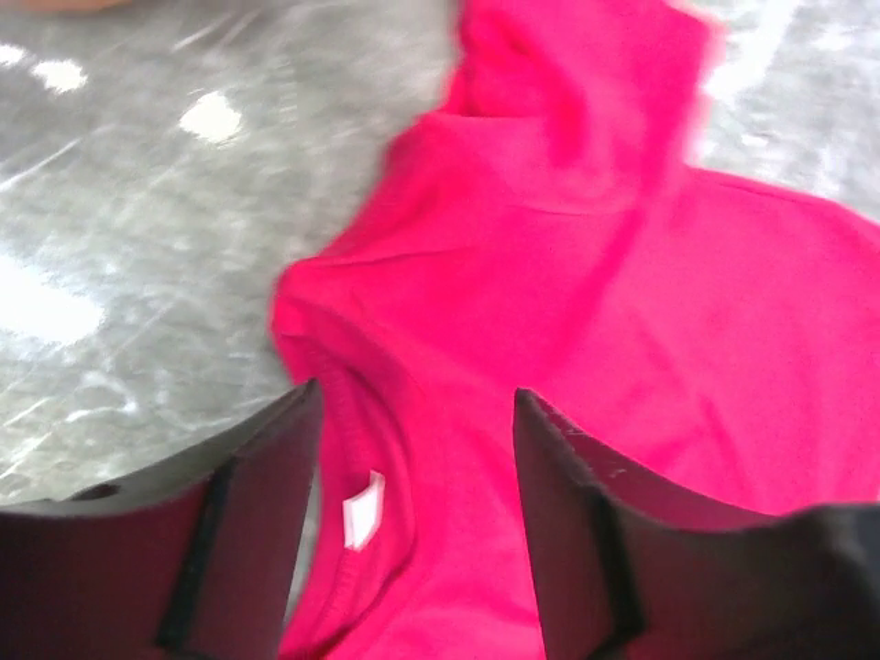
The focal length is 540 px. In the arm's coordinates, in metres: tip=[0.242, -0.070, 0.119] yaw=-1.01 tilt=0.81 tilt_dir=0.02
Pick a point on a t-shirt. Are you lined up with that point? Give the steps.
T-shirt: at (539, 246)
Spot straight below the gripper: (319, 330)
Gap right in the image ~ 0.113 m
Gap up in the image ~ 0.034 m
Image right, in the arm's axes = (cos(yaw), sin(yaw)) = (cos(-1.01), sin(-1.01)) = (0.532, -0.847)
Image up, in the arm's axes = (-sin(yaw), cos(yaw)) = (0.847, 0.532)
Move = gap right * image right + gap up * image up = 0.113 * (0.532, -0.847) + 0.034 * (0.847, 0.532) = (0.089, -0.078) m
Goal = tip + move = (0.242, -0.070) + (0.089, -0.078) = (0.331, -0.148) m
Distance to move = sqrt(0.089**2 + (-0.078)**2) = 0.118 m
Lined up (within 0.02 m)? 0.118 >= 0.02, so no
